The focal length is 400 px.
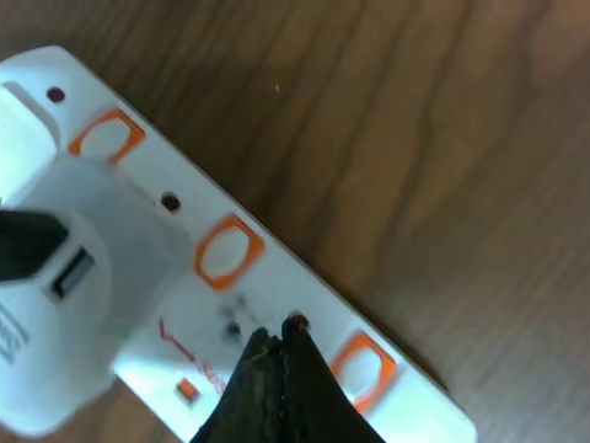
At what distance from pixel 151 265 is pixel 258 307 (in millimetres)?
36

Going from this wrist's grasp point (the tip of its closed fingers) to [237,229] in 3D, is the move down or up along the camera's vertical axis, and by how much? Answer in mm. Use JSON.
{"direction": "up", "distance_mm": 32}

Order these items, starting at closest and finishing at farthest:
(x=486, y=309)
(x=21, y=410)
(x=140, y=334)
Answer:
(x=21, y=410), (x=140, y=334), (x=486, y=309)

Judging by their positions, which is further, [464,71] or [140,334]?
[464,71]

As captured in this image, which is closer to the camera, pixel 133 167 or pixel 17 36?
pixel 133 167

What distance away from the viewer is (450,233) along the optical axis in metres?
0.143

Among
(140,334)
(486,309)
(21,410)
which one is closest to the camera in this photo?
(21,410)

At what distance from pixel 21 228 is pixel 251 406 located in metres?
0.061

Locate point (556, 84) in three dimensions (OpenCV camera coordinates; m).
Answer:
(0.091, -0.048, 0.144)

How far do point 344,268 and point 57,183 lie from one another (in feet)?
0.312

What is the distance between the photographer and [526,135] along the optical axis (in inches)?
5.65

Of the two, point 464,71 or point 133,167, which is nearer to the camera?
point 133,167

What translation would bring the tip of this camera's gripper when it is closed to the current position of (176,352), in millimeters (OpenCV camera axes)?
(-30, 6, 26)

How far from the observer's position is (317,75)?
0.149 meters

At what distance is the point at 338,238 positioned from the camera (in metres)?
0.145

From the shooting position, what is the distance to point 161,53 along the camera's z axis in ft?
0.503

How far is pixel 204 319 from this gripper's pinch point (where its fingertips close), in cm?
3.4

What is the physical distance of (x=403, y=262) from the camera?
0.143m

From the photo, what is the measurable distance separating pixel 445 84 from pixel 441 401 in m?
0.106

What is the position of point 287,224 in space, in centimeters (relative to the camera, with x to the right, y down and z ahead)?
(-0.3, 0.1, 14.7)

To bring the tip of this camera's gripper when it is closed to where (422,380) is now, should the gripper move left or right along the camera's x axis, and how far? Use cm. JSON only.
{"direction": "right", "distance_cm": 4.5}

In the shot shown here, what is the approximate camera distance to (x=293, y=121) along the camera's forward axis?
149 mm

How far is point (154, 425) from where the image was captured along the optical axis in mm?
147

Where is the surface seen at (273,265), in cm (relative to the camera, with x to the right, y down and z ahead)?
(-0.7, 1.4, 12.6)

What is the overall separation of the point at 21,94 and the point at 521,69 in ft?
0.567

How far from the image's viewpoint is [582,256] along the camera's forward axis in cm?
14.0
